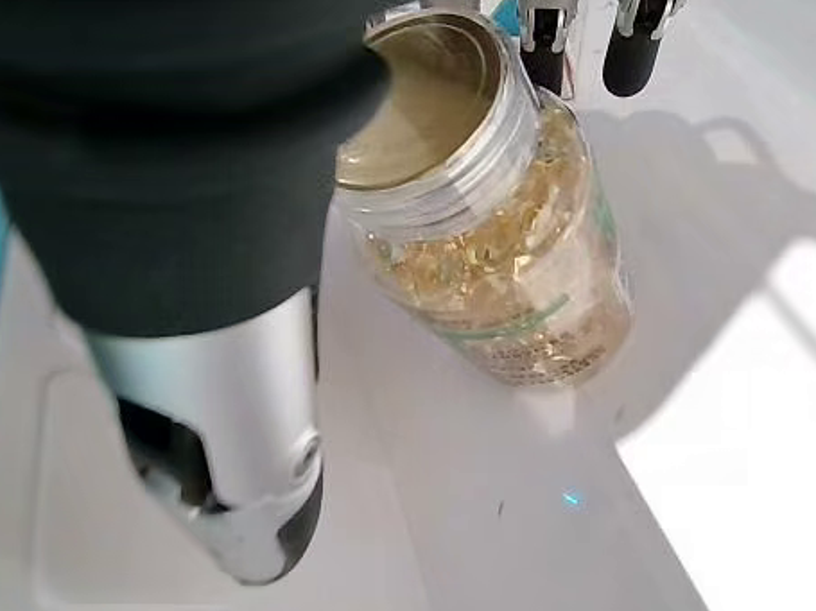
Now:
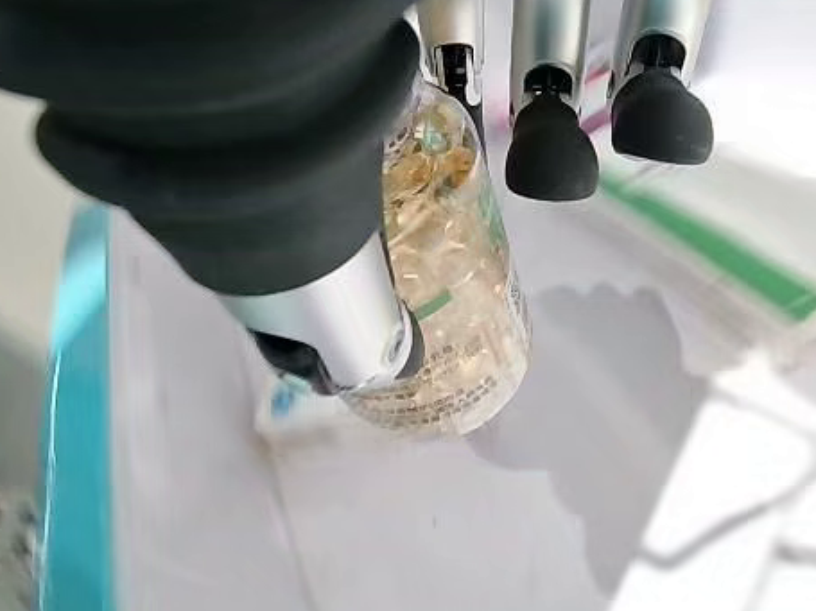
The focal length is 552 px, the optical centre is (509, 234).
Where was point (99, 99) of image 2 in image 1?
on the gripper
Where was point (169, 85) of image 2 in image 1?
on the gripper
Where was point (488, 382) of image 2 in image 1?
moved
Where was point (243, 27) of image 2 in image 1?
on the gripper
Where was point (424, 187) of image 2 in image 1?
moved
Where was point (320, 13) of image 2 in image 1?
on the gripper
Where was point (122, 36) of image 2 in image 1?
on the gripper
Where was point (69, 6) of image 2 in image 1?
on the gripper
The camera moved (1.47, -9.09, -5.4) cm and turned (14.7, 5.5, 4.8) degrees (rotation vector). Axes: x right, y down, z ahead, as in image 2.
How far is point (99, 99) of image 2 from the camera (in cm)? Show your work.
In image 1: it moves with the camera, so can't triangulate
Depth ≈ 4.3 cm
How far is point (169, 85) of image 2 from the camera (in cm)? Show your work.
In image 1: it moves with the camera, so can't triangulate
Depth ≈ 4.2 cm
